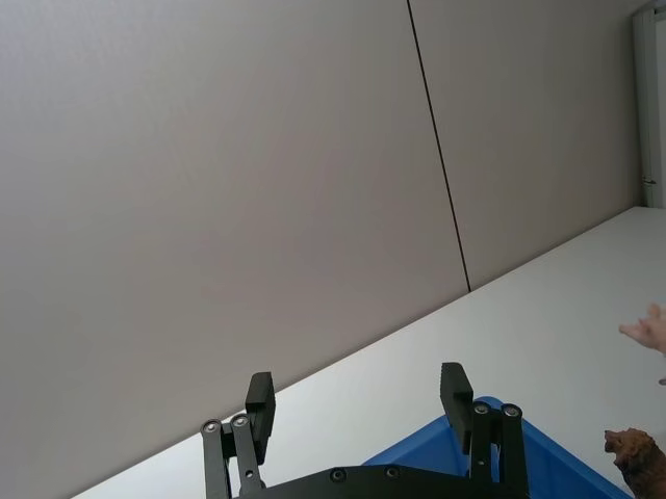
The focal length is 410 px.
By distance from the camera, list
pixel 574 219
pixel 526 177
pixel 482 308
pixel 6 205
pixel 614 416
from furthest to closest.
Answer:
pixel 574 219, pixel 526 177, pixel 482 308, pixel 6 205, pixel 614 416

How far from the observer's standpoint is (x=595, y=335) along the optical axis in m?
0.508

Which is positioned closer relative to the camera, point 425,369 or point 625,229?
point 425,369

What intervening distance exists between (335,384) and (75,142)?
0.429 metres

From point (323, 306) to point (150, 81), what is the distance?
35.9 cm

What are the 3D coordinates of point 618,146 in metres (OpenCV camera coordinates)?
(0.540, -0.186, 0.772)

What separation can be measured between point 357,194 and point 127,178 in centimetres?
29.4

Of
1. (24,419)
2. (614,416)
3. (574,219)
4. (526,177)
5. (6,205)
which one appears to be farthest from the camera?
(574,219)

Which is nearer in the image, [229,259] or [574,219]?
[229,259]

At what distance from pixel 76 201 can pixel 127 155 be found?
75 millimetres

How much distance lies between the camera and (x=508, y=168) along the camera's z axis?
683 millimetres

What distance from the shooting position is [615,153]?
77.4cm

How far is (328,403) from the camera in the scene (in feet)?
1.718

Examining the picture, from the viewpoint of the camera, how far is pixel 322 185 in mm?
561

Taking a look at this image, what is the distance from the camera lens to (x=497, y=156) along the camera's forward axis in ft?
2.197

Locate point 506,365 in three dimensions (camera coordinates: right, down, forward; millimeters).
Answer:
(211, 150, 503)

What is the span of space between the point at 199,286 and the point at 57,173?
200 millimetres

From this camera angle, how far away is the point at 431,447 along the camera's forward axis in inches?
13.45

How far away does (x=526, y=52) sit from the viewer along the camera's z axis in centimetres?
65.2

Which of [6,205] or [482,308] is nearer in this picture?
[6,205]

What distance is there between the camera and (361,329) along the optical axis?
24.61 inches

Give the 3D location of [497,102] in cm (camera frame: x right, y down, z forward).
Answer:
(26.0, -22.5, 65.0)

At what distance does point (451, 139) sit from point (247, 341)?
0.424 meters
